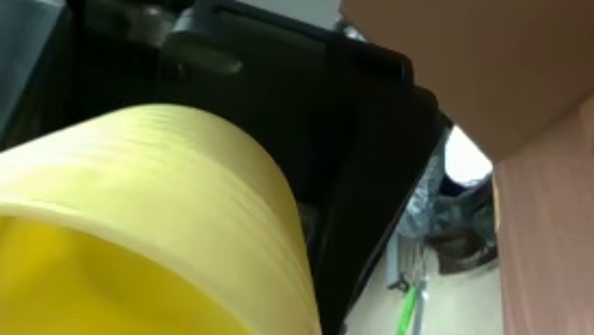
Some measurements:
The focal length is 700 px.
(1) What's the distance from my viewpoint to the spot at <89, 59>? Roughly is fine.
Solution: Roughly 185 mm
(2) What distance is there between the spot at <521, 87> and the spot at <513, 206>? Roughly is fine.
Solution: Roughly 154 mm
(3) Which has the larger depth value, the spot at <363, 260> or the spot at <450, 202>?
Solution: The spot at <450, 202>
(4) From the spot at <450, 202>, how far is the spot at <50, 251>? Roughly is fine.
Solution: Roughly 1979 mm
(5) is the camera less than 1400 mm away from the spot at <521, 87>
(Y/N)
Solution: Y
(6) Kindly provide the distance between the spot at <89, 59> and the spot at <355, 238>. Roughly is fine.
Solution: Roughly 87 mm
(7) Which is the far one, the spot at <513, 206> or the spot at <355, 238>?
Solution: The spot at <513, 206>
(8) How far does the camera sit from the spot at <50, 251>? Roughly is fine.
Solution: Roughly 136 mm
